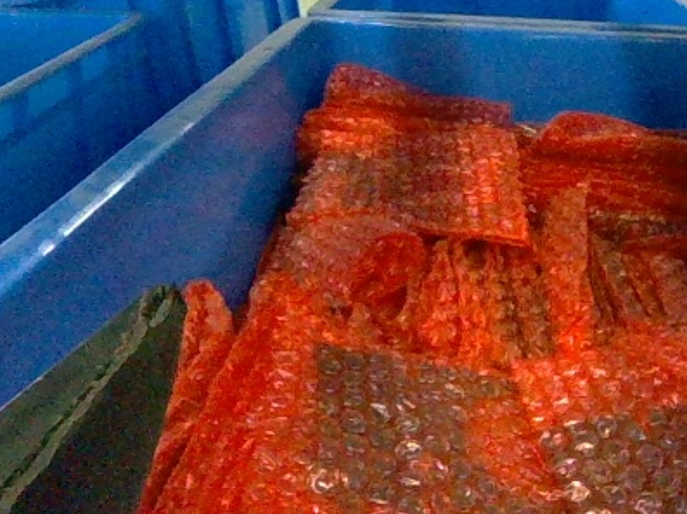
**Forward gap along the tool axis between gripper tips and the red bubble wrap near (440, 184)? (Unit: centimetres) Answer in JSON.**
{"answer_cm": 29.4}

